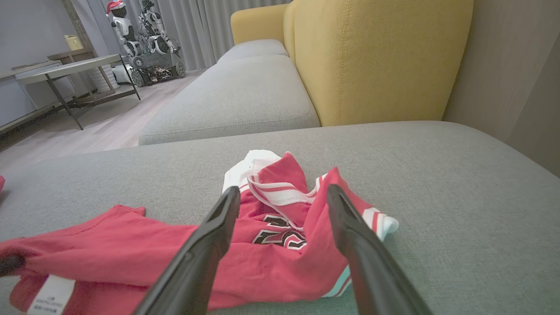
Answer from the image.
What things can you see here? Red garment, grey and yellow sofa, gripper fingers, table, curtains, robots.
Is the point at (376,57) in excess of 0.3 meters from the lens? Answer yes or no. yes
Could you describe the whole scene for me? A rumpled red piece of clothing with white trim and dark lettering lies on a grey seat, with a gripper's fingers in front of it. Behind it, the sofa continues with a yellow backrest and more grey cushions. In the far background there is a table on a pale floor, and robot-like machines stand near grey curtains.
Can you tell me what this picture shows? A gripper's two dark fingers reach toward a crumpled red garment with white trim lying on a grey sofa.
